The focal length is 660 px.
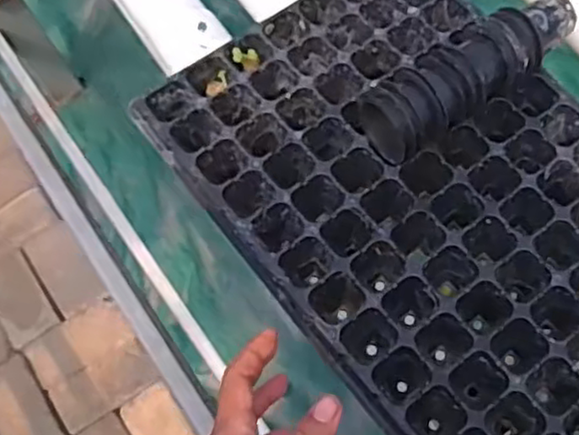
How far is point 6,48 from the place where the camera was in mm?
1501

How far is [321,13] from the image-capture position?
57.9 centimetres

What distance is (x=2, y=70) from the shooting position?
1.461 m

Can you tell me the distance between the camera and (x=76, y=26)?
1.929 meters

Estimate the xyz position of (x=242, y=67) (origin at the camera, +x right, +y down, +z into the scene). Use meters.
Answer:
(-0.032, -0.116, 0.552)

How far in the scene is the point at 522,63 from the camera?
1.538 feet

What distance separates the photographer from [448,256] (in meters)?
0.464

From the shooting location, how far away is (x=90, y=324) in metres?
1.462

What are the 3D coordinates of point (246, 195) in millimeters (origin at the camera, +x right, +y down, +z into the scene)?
(-29, -15, 515)

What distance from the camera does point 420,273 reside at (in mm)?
441

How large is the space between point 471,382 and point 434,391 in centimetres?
3.5

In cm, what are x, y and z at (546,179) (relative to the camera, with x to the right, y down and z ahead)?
(19.2, -2.9, 47.3)

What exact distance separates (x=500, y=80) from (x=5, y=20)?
49.78 inches

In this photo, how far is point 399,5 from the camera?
56.3 cm

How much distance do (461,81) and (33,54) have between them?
4.420 ft

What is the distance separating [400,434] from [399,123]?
0.670ft
